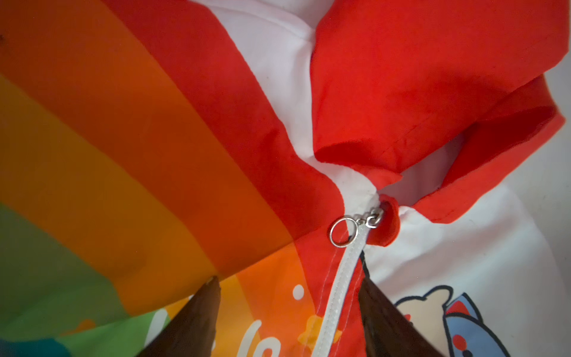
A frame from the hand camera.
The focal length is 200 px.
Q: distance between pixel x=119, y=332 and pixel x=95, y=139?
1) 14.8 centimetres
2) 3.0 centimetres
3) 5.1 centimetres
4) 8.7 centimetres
4
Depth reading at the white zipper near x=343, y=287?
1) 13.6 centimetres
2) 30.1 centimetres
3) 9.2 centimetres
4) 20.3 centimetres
1
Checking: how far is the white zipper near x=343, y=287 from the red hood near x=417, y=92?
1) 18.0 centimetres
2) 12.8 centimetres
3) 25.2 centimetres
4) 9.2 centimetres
2
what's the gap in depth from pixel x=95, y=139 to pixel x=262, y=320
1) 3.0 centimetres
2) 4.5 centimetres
1
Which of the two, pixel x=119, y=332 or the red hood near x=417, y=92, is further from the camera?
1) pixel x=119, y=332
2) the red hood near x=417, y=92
2
